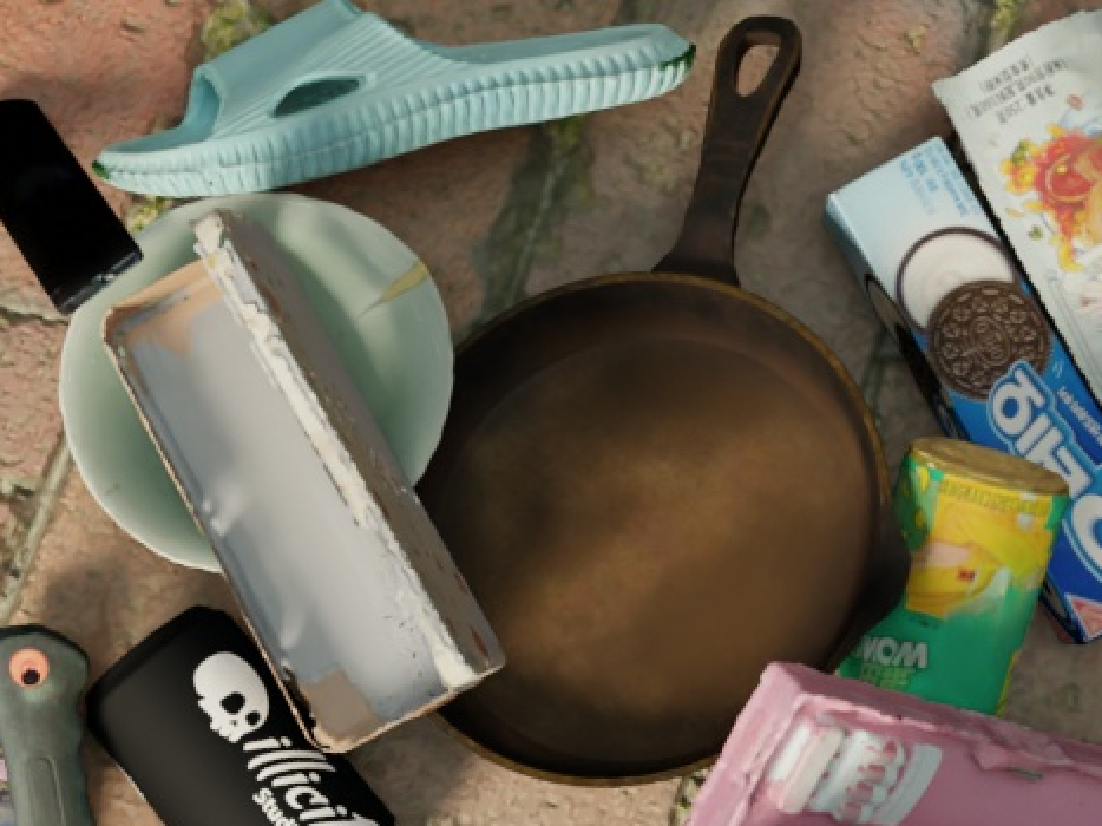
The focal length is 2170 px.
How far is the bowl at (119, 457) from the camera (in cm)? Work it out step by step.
Endpoints: (56, 387), (452, 387)
Physical size: about 17.8 cm
Size in the image = 452 - 56 = 396 px
Distance = focal length * physical size / size in the image = 2170 * 17.8 / 396 = 97.5 cm
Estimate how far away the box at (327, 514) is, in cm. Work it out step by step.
Endpoints: (194, 224), (450, 702)
Physical size: about 22.4 cm
Size in the image = sqrt((450 - 194)^2 + (702 - 224)^2) = 542 px
Distance = focal length * physical size / size in the image = 2170 * 22.4 / 542 = 89.7 cm
